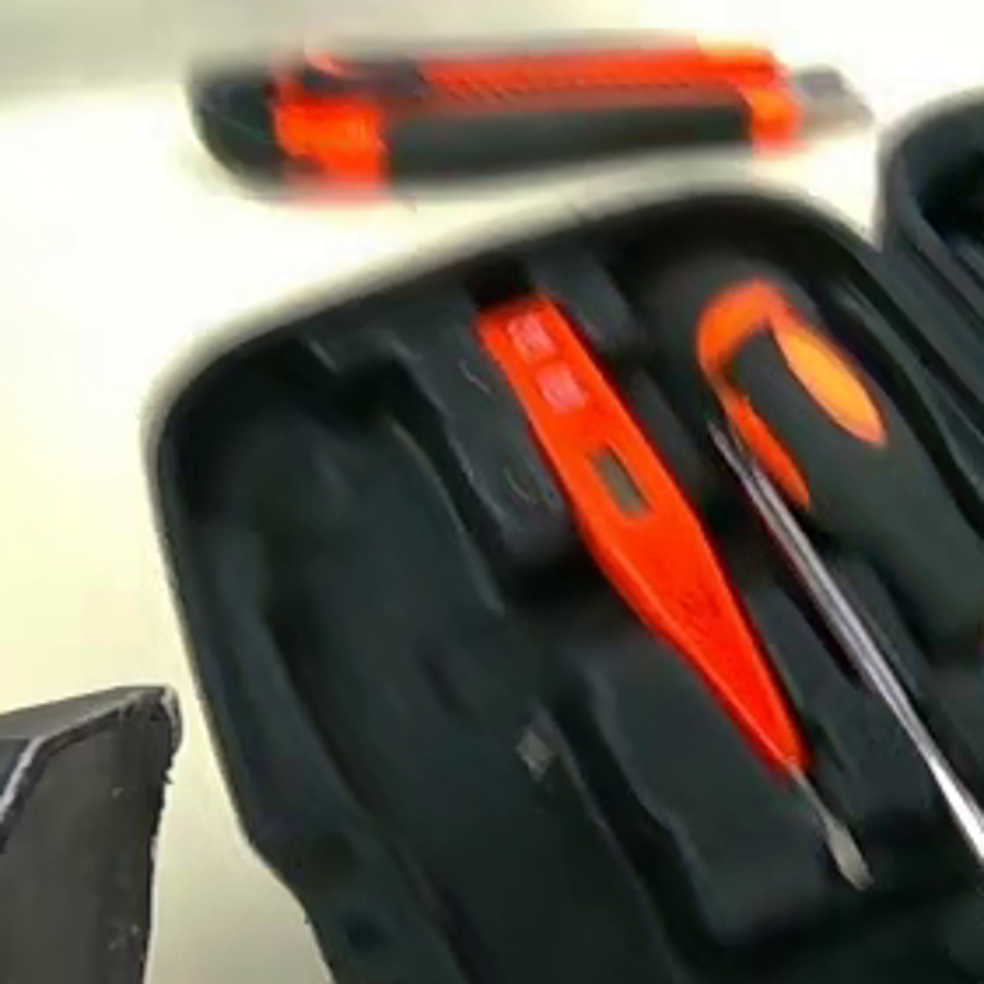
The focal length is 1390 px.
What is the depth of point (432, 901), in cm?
20.0
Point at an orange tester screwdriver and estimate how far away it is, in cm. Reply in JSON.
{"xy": [632, 537], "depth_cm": 22.9}
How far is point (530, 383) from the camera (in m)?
0.247
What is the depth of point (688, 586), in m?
0.223
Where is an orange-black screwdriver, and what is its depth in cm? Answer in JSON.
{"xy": [828, 425], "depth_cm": 23.6}
